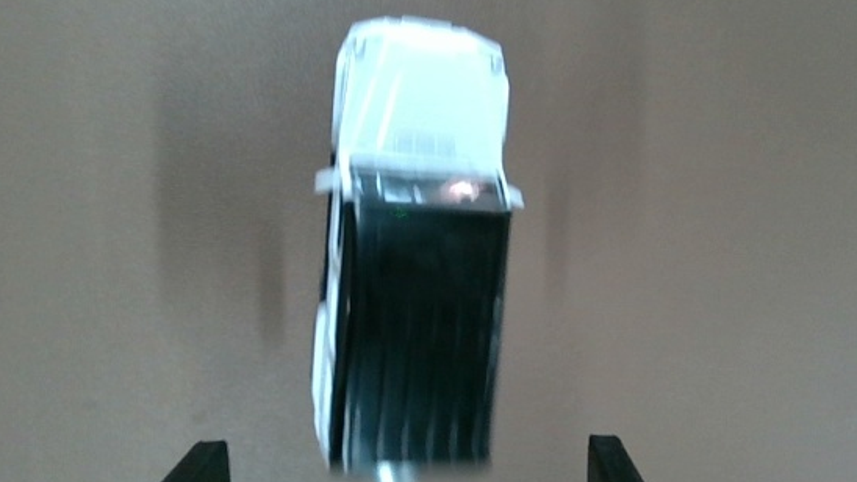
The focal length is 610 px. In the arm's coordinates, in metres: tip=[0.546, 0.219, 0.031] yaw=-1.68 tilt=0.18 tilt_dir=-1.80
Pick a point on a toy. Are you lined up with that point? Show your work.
Toy: at (415, 324)
Going straight down, the gripper lands at: (398, 393)
Offset right in the picture ≈ 0.000 m
Offset up in the picture ≈ 0.041 m
Picture right, in the arm's axes = (cos(yaw), sin(yaw)) = (cos(-1.68), sin(-1.68)) = (-0.109, -0.994)
Picture up, in the arm's axes = (-sin(yaw), cos(yaw)) = (0.994, -0.109)
Move = offset right × picture right + offset up × picture up = 0.000 × (-0.109, -0.994) + 0.041 × (0.994, -0.109) = (0.041, -0.004) m
Target = tip + move = (0.546, 0.219) + (0.041, -0.004) = (0.587, 0.215) m
Length of the move = √(0.041² + (-0.004)²) = 0.041 m
Lined up (within 0.02 m)? 0.041 ≥ 0.02, so no
